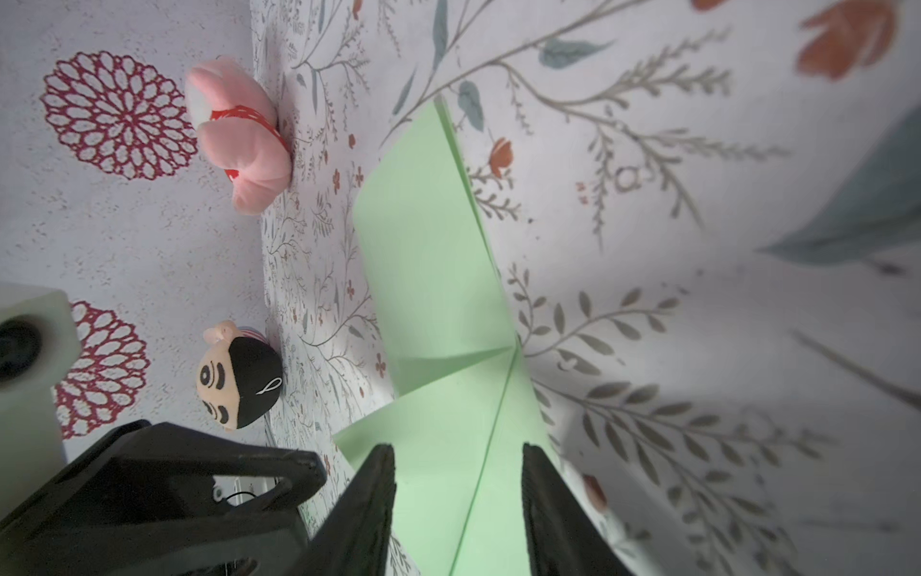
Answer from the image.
1. Is the pink plush toy inside a full-height crop that spans from the image's left edge to the gripper?
yes
2. Does the right side of the frame lie nearer to the pink plush toy than the left side does?
no
